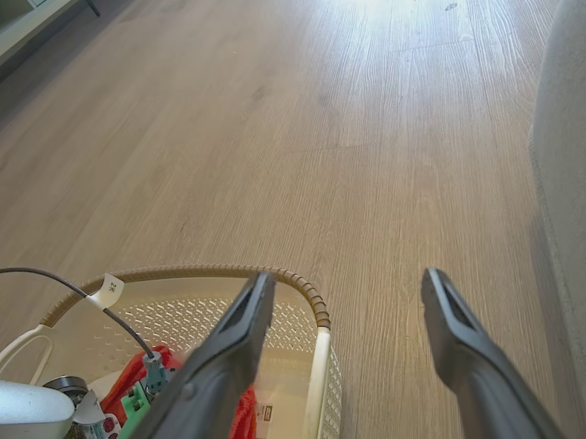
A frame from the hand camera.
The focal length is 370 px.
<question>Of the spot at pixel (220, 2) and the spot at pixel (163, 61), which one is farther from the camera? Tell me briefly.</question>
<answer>Probably the spot at pixel (220, 2).</answer>
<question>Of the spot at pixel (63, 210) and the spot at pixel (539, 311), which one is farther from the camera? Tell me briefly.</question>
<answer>Probably the spot at pixel (63, 210).</answer>
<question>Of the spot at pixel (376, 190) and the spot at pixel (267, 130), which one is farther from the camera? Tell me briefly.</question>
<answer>Probably the spot at pixel (267, 130).</answer>
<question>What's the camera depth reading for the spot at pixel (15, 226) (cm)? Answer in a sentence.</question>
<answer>It's roughly 82.9 centimetres from the lens.</answer>
